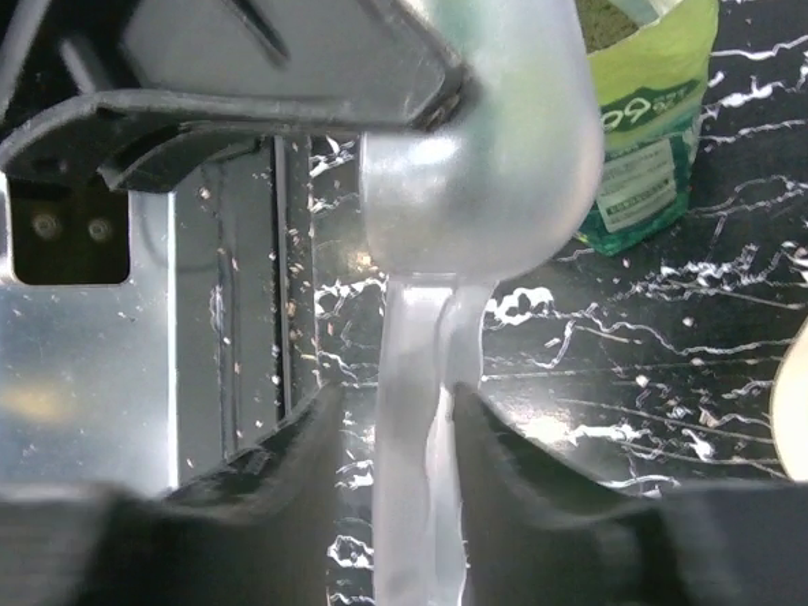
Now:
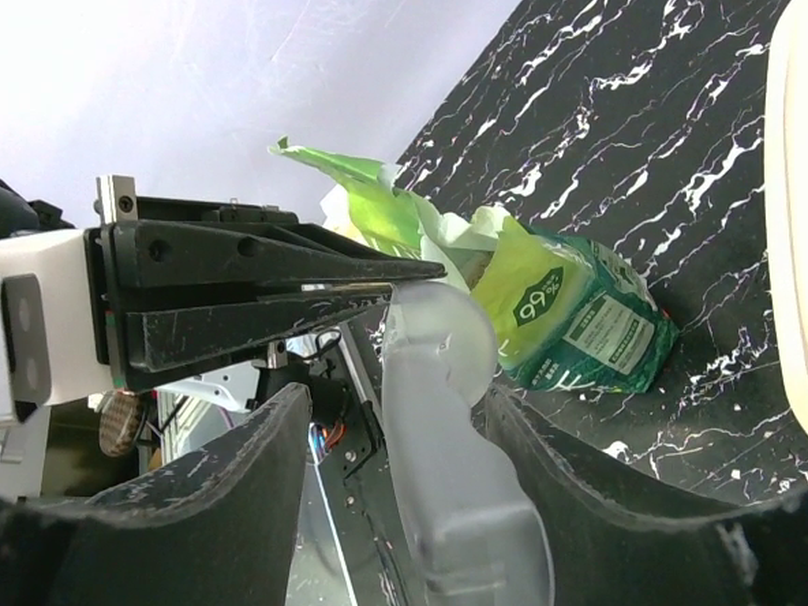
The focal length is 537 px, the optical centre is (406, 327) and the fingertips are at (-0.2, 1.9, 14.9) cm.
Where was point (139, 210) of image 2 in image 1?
out of view
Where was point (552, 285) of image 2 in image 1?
[667, 101]
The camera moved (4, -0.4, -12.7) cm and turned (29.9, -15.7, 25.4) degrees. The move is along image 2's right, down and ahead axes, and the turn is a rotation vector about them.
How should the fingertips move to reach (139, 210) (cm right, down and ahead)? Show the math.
Match in image 1: out of view, so can't triangulate
Depth by eye: about 20.6 cm
Right of the camera: about -10.4 cm
Down from the camera: about -4.5 cm
Offset = (right, down, depth) - fingertips = (-10.4, -4.5, 20.6) - (-0.2, 1.9, 14.9) = (-10.2, -6.4, 5.7) cm
Between the fingers? no
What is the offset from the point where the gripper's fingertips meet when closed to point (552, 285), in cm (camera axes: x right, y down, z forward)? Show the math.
Match in image 1: (667, 101)
Lens distortion: small
Corrected for the turn = (667, 101) rotated by (-29.9, 15.7, -25.4) degrees = (754, 252)
Parallax in x = 754 - 552 = 202 px
Pixels from centre = 754 - 406 = 348 px
Depth = (focal length * move right - pixels from centre * move ahead) / parallax = (537 * 4 - 348 * (-12.7)) / 202 = (2148 - (-4419.6)) / 202 = 6567.6 / 202 = 32.5 cm
Right of the camera = (x - centre x) * depth / focal length = (552 - 406) * 32.5 / 537 = 8.8 cm
Down from the camera = (y - centre y) * depth / focal length = (285 - 327) * 32.5 / 537 = -2.5 cm
Offset = (right, down, depth) - fingertips = (8.8, -2.5, 32.5) - (-0.2, 1.9, 14.9) = (9.0, -4.4, 17.6) cm
Between the fingers? no
